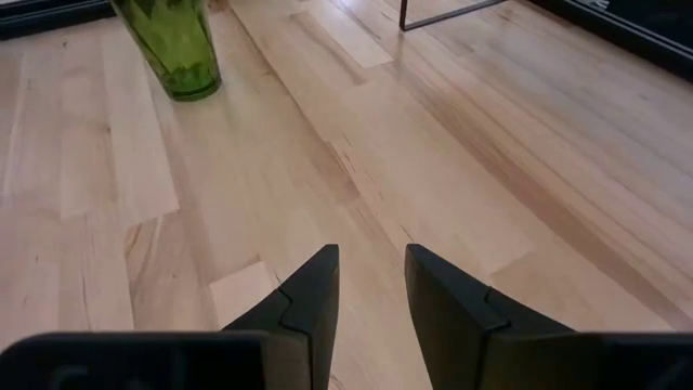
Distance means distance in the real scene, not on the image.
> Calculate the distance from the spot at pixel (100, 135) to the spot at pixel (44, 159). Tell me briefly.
About 0.05 meters apart.
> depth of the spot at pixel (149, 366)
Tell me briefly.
About 0.04 meters.
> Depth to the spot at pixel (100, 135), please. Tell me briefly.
0.35 meters from the camera.
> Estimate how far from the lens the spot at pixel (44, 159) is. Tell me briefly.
Roughly 0.33 meters.
